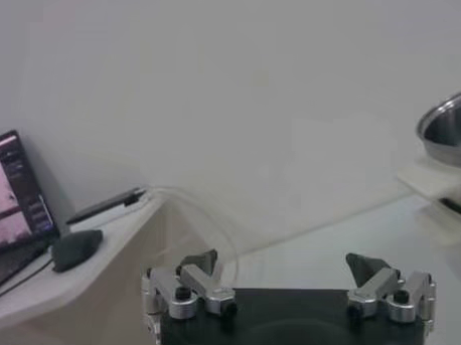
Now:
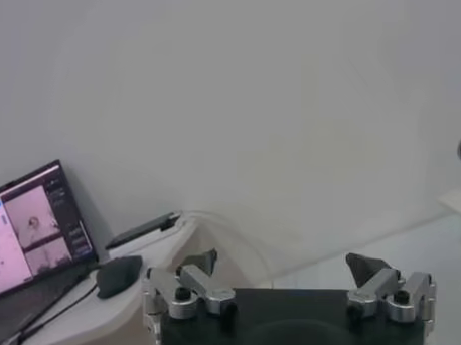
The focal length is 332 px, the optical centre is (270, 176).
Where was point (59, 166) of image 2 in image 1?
[17, 137]
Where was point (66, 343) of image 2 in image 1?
[17, 316]
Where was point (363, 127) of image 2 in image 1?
[332, 105]
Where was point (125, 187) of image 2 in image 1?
[88, 161]
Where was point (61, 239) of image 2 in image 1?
[20, 214]
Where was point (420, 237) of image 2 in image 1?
[383, 216]
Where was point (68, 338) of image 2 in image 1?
[19, 311]
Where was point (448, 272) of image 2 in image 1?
[406, 248]
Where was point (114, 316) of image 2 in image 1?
[67, 289]
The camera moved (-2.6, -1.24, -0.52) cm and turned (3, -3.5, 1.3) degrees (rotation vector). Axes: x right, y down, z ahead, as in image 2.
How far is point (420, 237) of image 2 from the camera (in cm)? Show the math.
Match in image 1: (383, 216)
Lens distortion: small
Without the rotation = (383, 216) rotated by (-3, 3.5, -1.3) degrees = (408, 232)
Parallax in x = 408 - 420 = -12 px
Pixels from centre = 408 - 270 = 138 px
Depth = (focal length * move right - pixels from centre * move ahead) / parallax = (332 * (-2.6) - 138 * (-0.52)) / (-12) = (-863.2 - (-71.76)) / (-12) = -791.44 / (-12) = 66.0 cm
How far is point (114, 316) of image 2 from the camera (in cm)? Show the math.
Match in image 1: (67, 289)
Lens distortion: small
Without the rotation = (67, 289) rotated by (-3, 3.5, -1.3) degrees = (93, 309)
Parallax in x = 93 - 114 = -21 px
Pixels from centre = 93 - 270 = -177 px
Depth = (focal length * move right - pixels from centre * move ahead) / parallax = (332 * (-2.6) - (-177) * (-0.52)) / (-21) = (-863.2 - 92.04) / (-21) = -955.24 / (-21) = 45.5 cm
